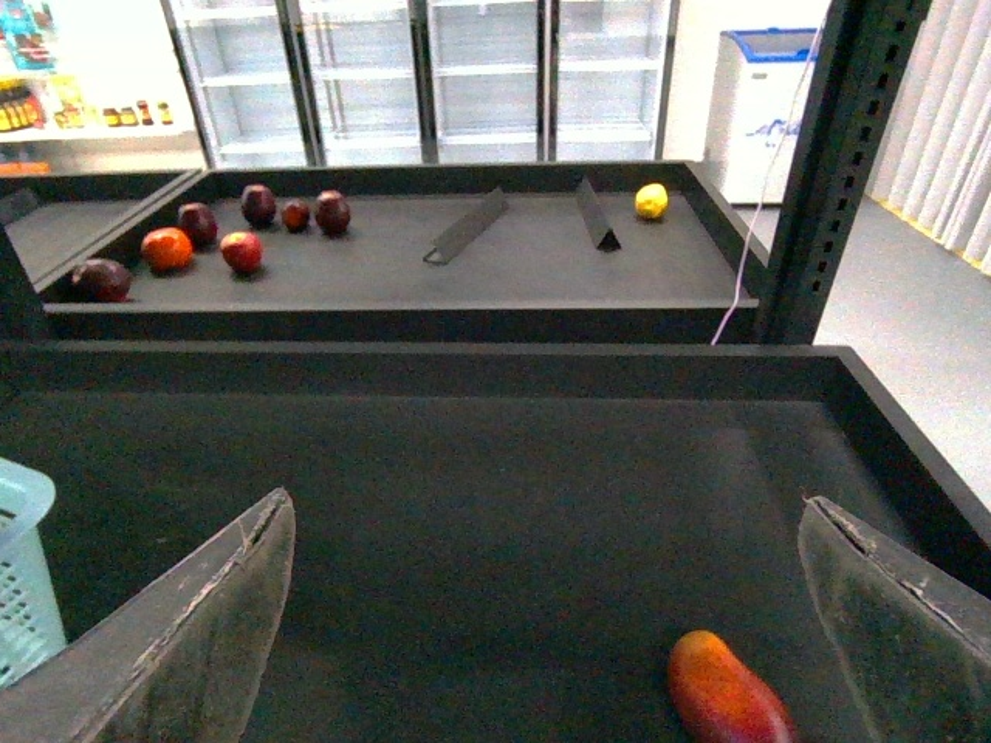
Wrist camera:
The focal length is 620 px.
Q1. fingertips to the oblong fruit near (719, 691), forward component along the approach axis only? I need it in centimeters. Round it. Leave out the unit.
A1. 19

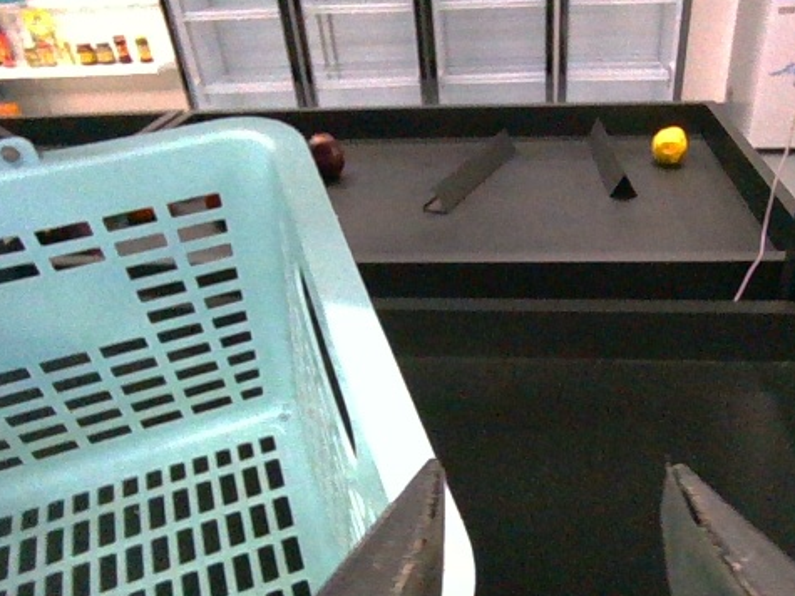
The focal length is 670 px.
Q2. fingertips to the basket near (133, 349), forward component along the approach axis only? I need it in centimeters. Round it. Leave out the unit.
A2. 23

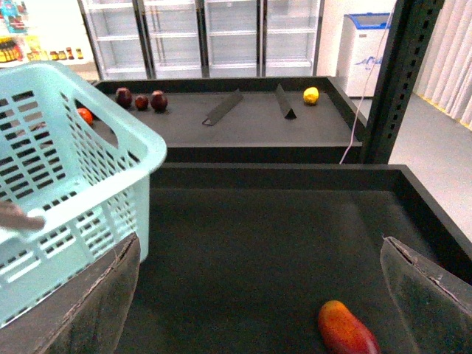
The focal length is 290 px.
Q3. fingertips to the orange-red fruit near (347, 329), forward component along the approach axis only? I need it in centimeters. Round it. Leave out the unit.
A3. 19

